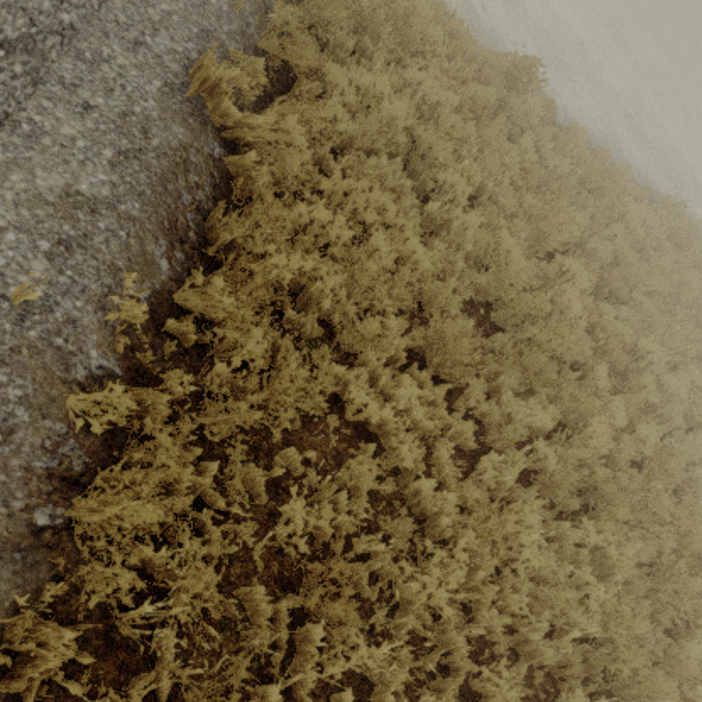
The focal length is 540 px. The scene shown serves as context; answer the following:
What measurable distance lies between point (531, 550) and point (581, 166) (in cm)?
794

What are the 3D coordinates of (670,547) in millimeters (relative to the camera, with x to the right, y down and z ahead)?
(4077, 2507, 6279)

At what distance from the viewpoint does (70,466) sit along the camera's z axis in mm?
3475

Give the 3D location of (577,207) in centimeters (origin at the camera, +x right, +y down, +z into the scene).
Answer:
(394, -243, 934)

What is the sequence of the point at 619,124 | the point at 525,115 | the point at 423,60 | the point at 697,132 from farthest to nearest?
1. the point at 697,132
2. the point at 619,124
3. the point at 525,115
4. the point at 423,60

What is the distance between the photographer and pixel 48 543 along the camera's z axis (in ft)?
10.7

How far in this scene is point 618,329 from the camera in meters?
8.36

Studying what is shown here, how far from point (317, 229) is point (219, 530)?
3.04 meters

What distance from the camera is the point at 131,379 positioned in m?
4.02

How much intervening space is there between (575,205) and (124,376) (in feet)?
26.7

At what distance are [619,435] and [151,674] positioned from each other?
21.4 feet

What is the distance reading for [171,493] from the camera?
12.5 ft

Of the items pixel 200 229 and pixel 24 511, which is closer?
pixel 24 511

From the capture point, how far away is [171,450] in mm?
3640

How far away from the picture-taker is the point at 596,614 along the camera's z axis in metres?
5.16

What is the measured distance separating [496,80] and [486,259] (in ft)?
13.3

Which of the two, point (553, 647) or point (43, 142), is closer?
point (43, 142)

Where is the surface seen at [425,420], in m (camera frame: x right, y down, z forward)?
(0.74, 0.70, 5.19)

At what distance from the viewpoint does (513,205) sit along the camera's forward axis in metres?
7.99

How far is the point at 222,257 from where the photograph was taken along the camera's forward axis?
4.99 meters

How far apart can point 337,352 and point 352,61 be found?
163 inches

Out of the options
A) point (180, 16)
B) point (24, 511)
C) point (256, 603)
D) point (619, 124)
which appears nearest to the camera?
point (24, 511)

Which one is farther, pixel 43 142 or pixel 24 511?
pixel 43 142
